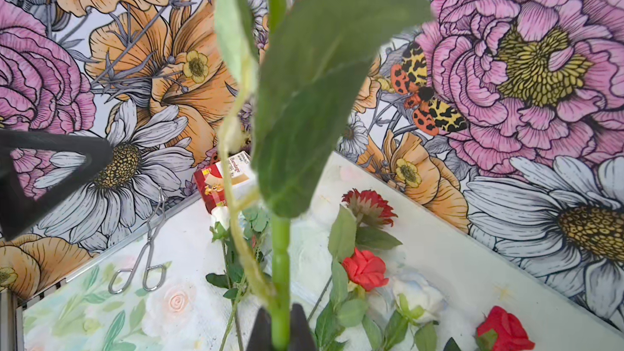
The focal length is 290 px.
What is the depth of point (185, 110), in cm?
61.6
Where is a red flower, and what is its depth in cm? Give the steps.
Position in the image: (364, 267)
Edge pixels: (354, 282), (379, 257)
Span in pixels = sqrt((379 - 354)^2 + (282 - 257)^2) = 35 px
True span ≈ 5.6 cm
Depth = focal length * true span / span in pixels = 290 * 5.6 / 35 = 46.4 cm
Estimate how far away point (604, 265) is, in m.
0.395
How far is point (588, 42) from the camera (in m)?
0.312
